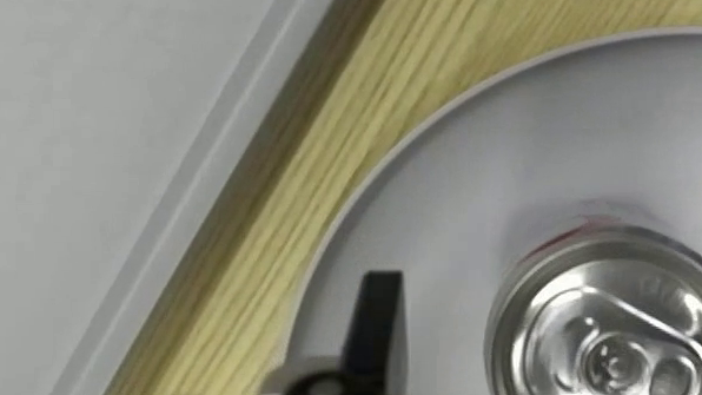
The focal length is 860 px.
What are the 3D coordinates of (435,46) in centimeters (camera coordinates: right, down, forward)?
(2.8, -4.9, 27.9)

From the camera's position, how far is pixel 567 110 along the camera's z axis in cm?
26.5

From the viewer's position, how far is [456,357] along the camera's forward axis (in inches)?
11.18

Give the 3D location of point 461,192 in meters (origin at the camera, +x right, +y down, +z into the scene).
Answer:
(0.036, -0.001, 0.277)

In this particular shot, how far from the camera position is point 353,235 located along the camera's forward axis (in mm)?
284

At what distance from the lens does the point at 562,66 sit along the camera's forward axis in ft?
0.852

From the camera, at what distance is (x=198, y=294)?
0.303 metres

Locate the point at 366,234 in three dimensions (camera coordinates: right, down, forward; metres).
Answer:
(0.006, 0.012, 0.283)

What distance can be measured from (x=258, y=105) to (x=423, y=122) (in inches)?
2.08

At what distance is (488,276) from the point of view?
0.279 metres

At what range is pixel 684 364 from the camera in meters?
0.170

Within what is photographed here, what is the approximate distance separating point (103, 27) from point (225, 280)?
0.301 ft

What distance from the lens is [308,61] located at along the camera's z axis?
0.943 feet

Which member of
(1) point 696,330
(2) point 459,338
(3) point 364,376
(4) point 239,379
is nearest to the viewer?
(3) point 364,376

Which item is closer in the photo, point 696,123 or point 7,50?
point 696,123

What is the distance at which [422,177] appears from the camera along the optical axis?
276mm

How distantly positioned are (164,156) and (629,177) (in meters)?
0.153

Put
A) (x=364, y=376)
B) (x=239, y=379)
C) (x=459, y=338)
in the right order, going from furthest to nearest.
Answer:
(x=239, y=379) > (x=459, y=338) > (x=364, y=376)

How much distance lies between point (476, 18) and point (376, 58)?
3.5cm

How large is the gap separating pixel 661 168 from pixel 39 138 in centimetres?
20.5

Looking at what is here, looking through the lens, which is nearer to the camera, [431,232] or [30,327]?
[431,232]

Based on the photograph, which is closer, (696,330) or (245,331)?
(696,330)

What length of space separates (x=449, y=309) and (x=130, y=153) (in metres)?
0.118
